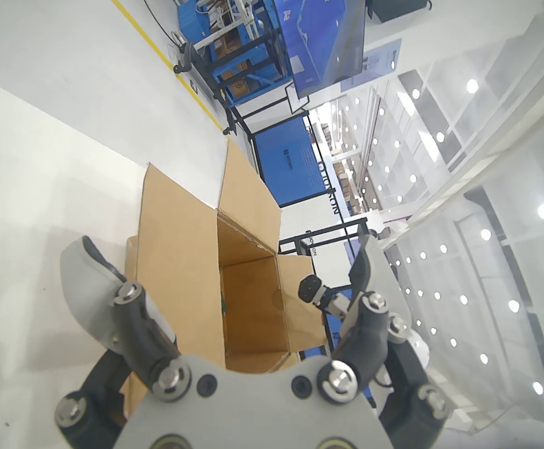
does the spot at pixel (296, 206) sit closer to the lens than the spot at pixel (470, 364) does
Format: JSON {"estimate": true}
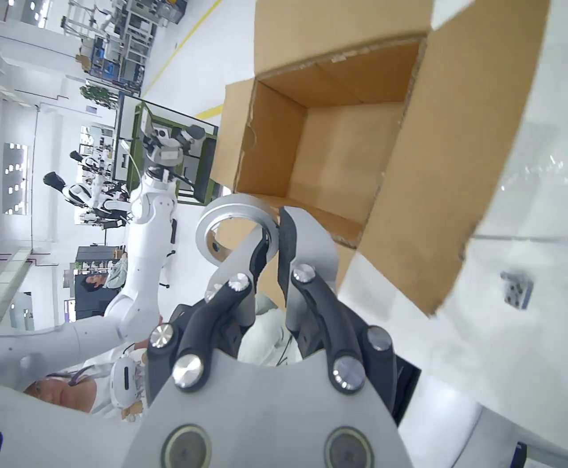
does the spot at pixel (213, 79) sit closer to the lens than the spot at pixel (140, 62) does
Format: JSON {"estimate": true}
